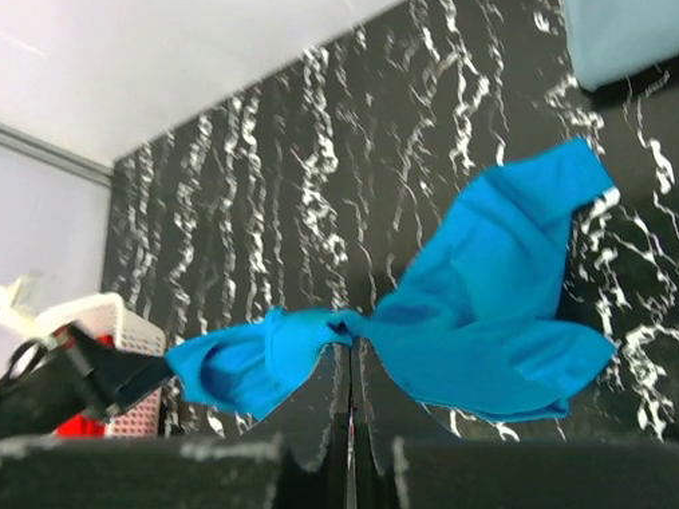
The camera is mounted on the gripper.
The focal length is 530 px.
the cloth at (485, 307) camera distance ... 0.501 metres
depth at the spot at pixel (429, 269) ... 0.551 metres
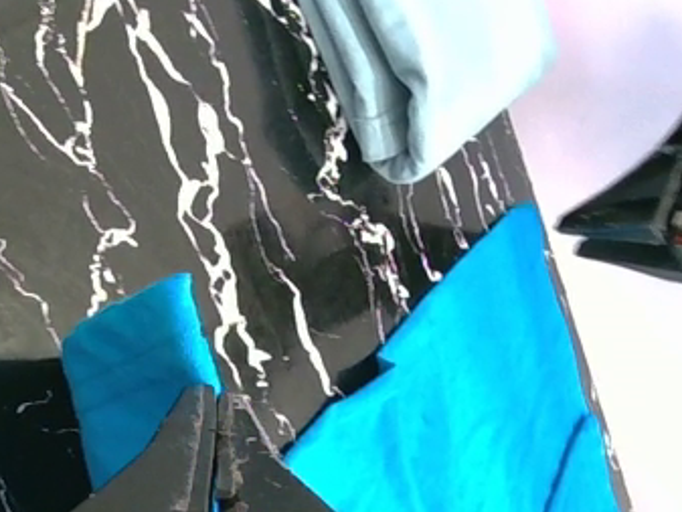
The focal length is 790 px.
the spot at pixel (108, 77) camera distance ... 0.278 metres
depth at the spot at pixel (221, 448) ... 0.110 metres
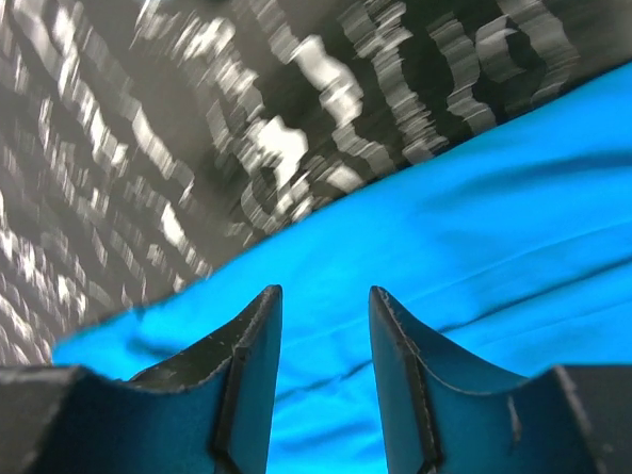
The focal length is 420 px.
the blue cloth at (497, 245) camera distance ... 0.226 metres
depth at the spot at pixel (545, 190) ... 0.206 metres
